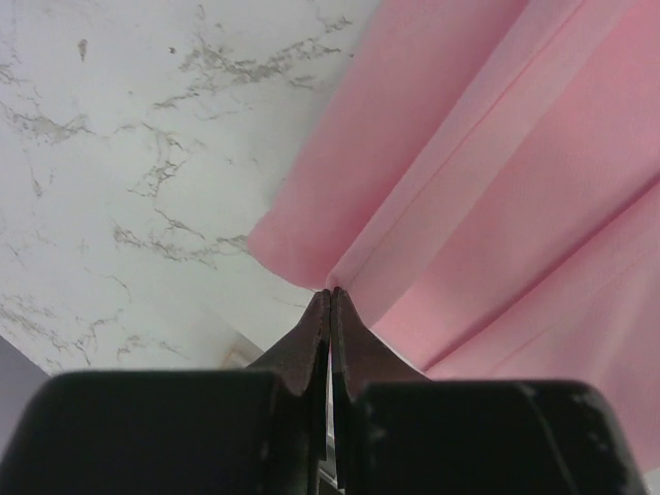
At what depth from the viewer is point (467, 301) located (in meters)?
0.201

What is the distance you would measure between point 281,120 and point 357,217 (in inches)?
2.43

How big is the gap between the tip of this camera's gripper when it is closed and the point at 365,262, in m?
0.045

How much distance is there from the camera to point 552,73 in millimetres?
155

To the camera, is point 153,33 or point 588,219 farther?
point 153,33

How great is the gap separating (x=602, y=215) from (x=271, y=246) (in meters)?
0.161

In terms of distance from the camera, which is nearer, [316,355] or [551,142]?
[316,355]

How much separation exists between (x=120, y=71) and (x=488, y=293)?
23.1 centimetres

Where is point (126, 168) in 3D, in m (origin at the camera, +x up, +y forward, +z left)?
(0.050, 0.247, 0.129)

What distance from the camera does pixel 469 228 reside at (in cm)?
18.7

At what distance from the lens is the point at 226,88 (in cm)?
20.6

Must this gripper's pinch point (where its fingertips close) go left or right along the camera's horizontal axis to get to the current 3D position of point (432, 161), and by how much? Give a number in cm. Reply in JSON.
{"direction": "right", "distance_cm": 4.4}

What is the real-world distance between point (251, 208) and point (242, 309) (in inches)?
2.70

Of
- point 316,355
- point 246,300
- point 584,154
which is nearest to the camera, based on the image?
point 316,355

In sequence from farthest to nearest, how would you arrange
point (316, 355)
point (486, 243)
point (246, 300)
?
point (246, 300) > point (486, 243) > point (316, 355)

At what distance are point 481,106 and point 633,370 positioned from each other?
14.1 cm

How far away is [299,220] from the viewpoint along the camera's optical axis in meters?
0.220

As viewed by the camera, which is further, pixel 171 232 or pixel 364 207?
pixel 171 232

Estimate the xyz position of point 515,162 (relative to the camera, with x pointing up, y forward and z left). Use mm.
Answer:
(37, 172, -76)

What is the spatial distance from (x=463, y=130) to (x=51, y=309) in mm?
342

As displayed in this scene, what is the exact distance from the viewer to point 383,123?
18.7 centimetres

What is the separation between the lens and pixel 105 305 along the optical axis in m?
0.302

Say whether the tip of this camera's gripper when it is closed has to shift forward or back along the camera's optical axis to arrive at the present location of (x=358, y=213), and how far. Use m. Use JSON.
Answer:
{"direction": "forward", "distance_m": 0.054}

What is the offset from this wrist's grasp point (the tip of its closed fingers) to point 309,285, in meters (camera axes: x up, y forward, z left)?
(-0.002, 0.084, 0.013)

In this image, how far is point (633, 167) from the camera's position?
0.158 meters

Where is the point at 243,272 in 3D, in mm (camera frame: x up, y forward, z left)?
(-14, 245, 56)

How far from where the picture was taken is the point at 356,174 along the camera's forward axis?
197mm
